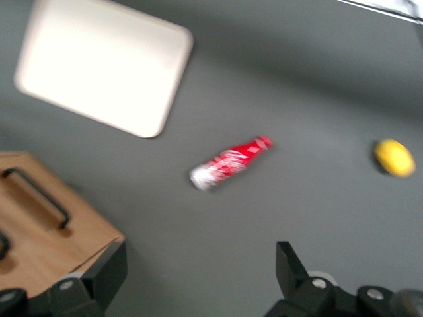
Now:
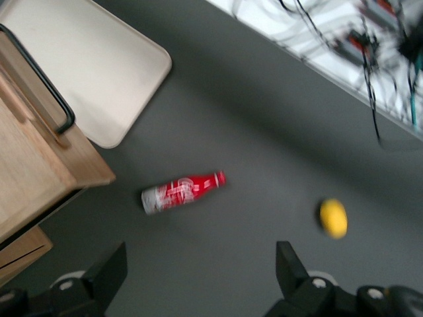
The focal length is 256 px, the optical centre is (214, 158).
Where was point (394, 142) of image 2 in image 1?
out of view
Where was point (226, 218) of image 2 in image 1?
[279, 180]
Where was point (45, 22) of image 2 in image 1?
[67, 31]
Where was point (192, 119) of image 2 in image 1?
[225, 90]
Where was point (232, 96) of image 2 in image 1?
[260, 56]
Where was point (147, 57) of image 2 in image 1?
[166, 39]
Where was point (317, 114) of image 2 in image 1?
[355, 53]
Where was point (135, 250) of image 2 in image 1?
[198, 227]
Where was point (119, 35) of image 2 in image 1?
[136, 25]
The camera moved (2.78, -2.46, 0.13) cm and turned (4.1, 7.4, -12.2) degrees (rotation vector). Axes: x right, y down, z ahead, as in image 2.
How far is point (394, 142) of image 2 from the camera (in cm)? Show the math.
In image 1: out of view, so can't triangulate
Depth by eye: about 63.6 cm
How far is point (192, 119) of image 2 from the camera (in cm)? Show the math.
In image 1: (225, 90)
Lens distortion: small
With the camera's turn undone = (225, 90) rotated by (-4.1, -7.4, 12.2) degrees = (204, 109)
Parallax in x = 204 - 192 = 12 px
Pixels from centre = 204 - 214 = -10 px
Depth = (focal length * move right - pixels from centre * move ahead) / parallax = (256 * 2.78 - (-10) * 0.13) / 12 = (711.68 - (-1.3)) / 12 = 712.98 / 12 = 59.4 cm
